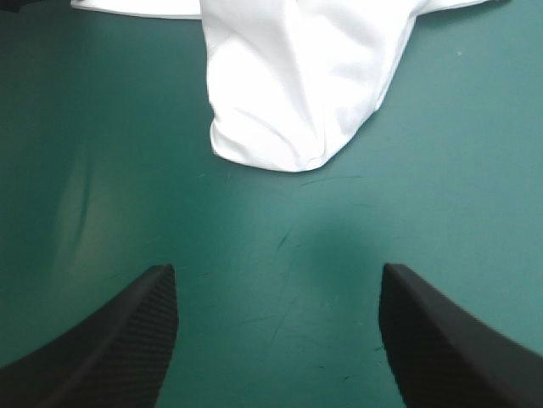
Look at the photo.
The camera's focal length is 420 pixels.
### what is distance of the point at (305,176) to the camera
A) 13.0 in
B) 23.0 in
A)

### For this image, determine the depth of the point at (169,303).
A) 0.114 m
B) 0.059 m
A)

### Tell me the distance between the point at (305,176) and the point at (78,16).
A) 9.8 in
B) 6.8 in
A)

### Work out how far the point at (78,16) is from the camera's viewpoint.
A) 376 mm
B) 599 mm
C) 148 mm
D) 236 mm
A)

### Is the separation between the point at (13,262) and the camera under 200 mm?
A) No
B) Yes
A)

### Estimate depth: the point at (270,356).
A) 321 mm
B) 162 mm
A)

